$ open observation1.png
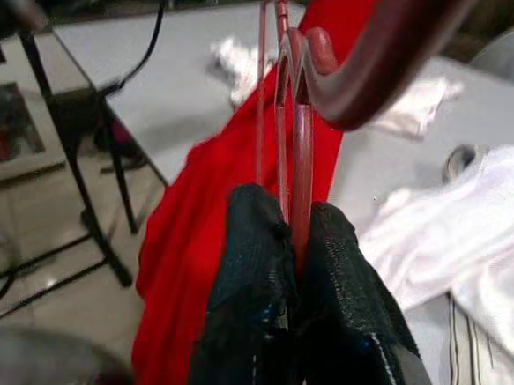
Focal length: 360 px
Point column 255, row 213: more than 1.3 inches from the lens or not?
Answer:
yes
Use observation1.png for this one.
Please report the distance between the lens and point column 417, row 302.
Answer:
11.9 inches
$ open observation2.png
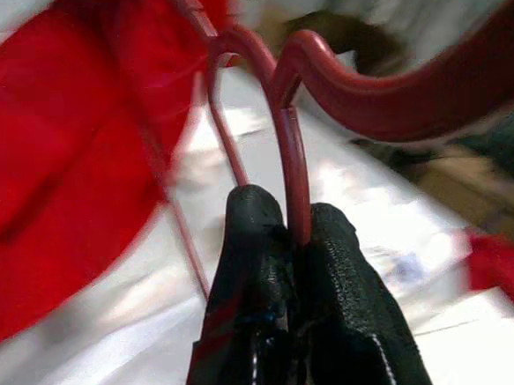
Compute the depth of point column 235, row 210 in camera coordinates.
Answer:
3.2 inches
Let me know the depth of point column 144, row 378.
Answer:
9.0 inches
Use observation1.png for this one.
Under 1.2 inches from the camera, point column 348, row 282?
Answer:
no
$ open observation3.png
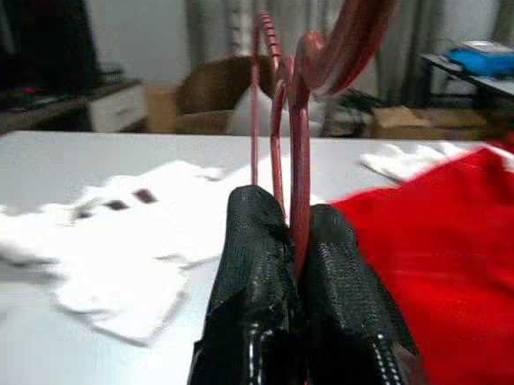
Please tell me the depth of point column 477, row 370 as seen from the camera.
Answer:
7.9 inches
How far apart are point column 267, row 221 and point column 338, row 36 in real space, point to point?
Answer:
1.5 inches
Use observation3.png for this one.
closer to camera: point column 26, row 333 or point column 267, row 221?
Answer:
point column 267, row 221
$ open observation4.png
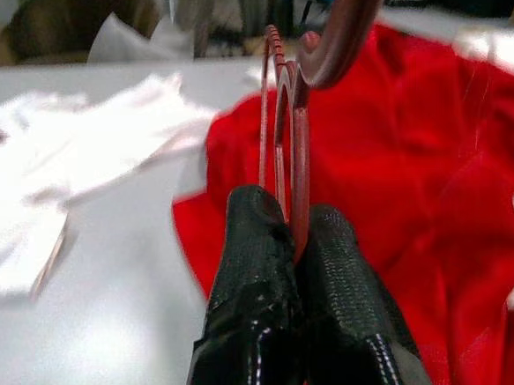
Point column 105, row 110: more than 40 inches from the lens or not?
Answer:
no
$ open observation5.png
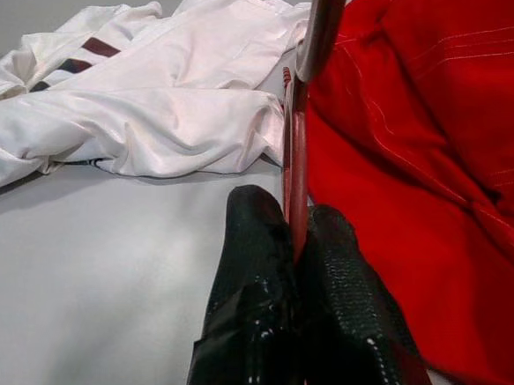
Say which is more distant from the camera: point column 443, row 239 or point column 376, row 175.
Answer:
point column 376, row 175
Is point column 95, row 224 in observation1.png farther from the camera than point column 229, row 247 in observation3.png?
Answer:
yes
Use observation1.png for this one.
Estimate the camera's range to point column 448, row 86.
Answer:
24.7 inches
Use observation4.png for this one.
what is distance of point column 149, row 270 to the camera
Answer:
9.7 inches
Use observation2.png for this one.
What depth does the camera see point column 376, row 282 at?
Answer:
2.6 inches
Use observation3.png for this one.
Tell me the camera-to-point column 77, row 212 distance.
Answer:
17.8 inches
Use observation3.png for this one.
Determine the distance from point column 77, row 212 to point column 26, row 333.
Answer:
6.9 inches
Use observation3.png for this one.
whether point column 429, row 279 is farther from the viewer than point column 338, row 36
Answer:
yes
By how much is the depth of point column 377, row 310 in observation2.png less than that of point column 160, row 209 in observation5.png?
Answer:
6.2 inches
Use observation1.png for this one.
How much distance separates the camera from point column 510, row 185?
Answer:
13.5 inches
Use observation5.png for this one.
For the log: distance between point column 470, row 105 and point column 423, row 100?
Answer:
1.4 inches
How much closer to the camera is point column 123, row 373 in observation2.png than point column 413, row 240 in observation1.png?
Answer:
3.5 inches
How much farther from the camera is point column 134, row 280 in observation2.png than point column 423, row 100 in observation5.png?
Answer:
3.3 inches
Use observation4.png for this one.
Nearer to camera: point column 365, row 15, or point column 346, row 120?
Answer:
point column 365, row 15
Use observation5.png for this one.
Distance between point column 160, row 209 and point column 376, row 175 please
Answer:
5.3 inches
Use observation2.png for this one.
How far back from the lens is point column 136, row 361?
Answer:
9.3 inches
